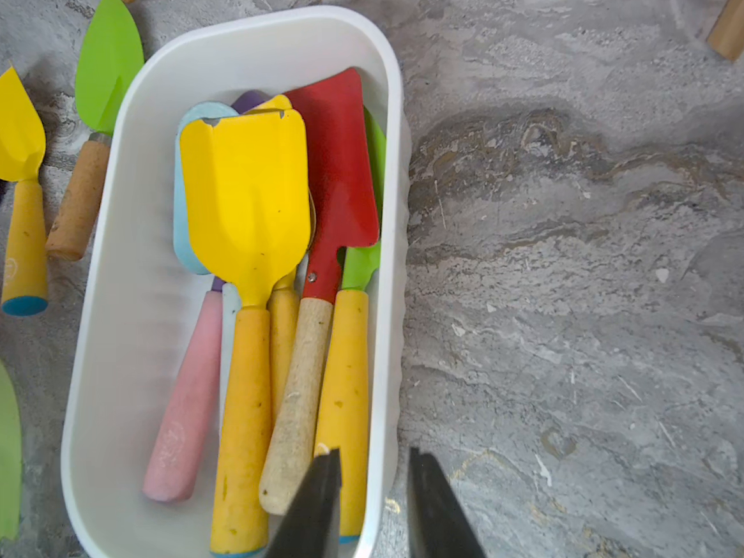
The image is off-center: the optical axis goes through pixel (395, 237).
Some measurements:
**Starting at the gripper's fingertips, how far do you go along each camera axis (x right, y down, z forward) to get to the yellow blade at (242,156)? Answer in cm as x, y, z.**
(-7.4, -9.0, 14.0)

